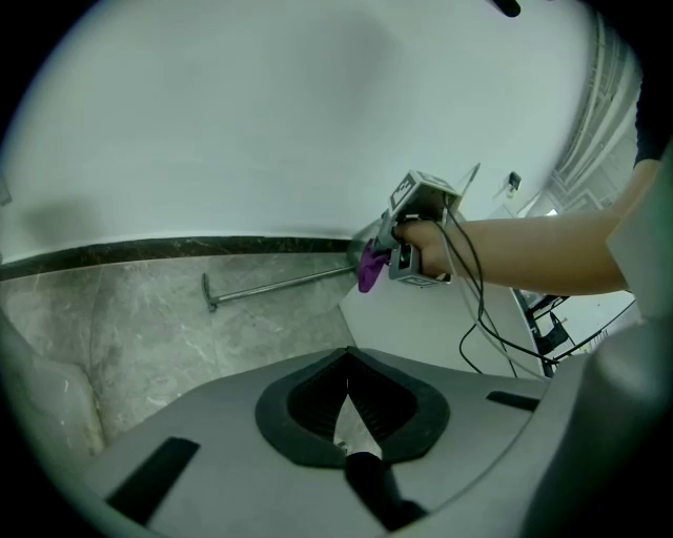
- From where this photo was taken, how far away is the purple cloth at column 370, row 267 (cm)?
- 33.1 cm
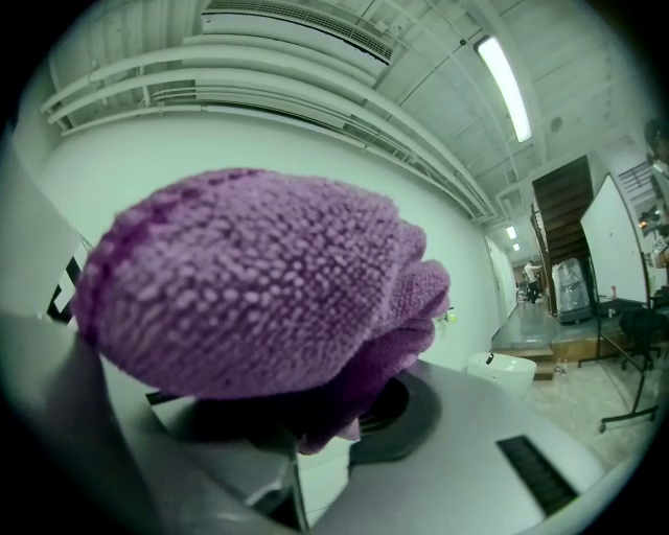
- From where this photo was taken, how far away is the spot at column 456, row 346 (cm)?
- 130.6 cm
